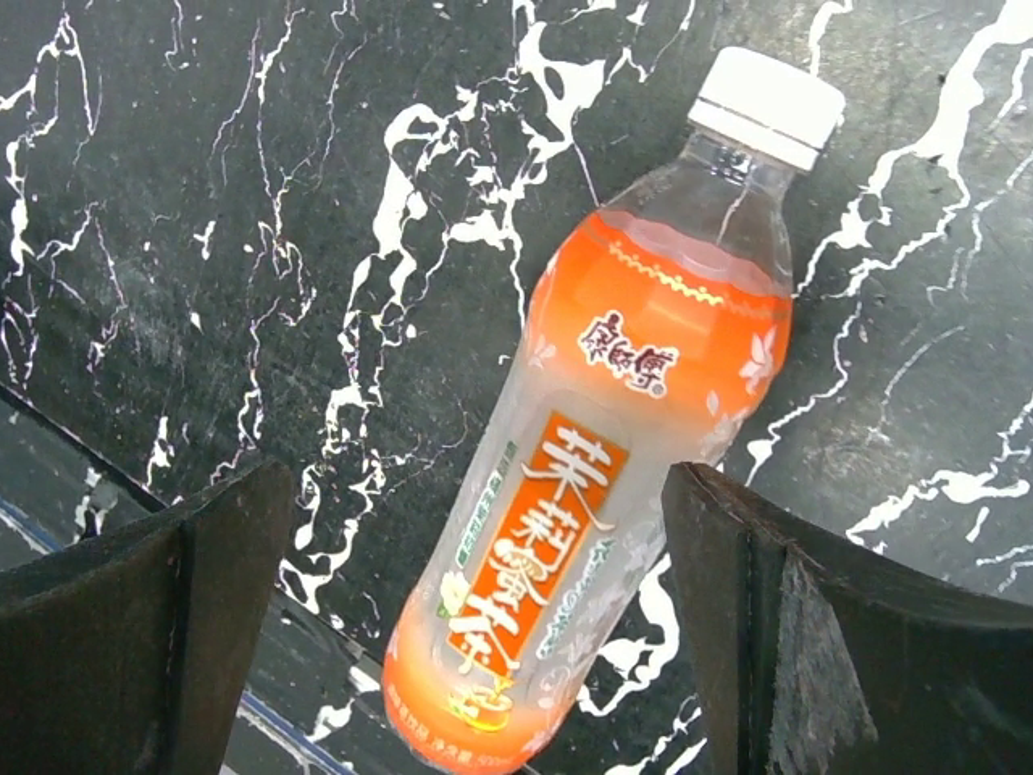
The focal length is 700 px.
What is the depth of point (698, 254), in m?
0.150
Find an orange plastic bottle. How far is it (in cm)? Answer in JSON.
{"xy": [652, 346], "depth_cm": 15.2}
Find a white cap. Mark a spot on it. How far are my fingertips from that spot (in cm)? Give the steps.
Where the fingertips would meet: at (475, 475), depth ≈ 14.9 cm
White cap: at (767, 105), depth ≈ 14.6 cm
Forward = object depth - fingertip depth = 14.6 - 14.9 = -0.3 cm
Right of the fingertips ≈ 6.2 cm
Down from the fingertips ≈ -7.8 cm
Straight-line distance = √(forward² + right² + down²) = √((-0.3)² + 6.2² + (-7.8)²) = 10.0 cm
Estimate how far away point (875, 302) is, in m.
0.192
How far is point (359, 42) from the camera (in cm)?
22.1
